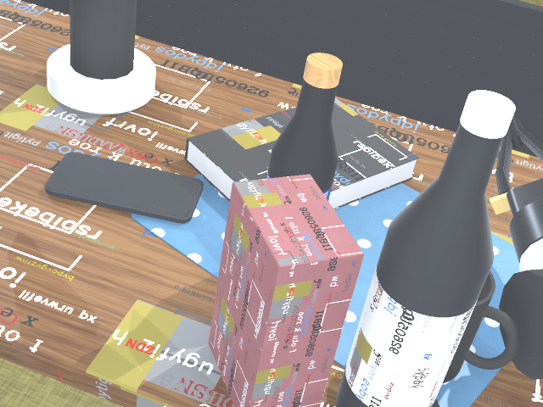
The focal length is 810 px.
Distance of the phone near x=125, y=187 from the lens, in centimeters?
85.7 centimetres
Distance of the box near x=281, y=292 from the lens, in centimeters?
55.6 centimetres
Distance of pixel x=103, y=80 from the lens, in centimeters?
97.6 centimetres
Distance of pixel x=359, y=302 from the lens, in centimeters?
78.3 centimetres
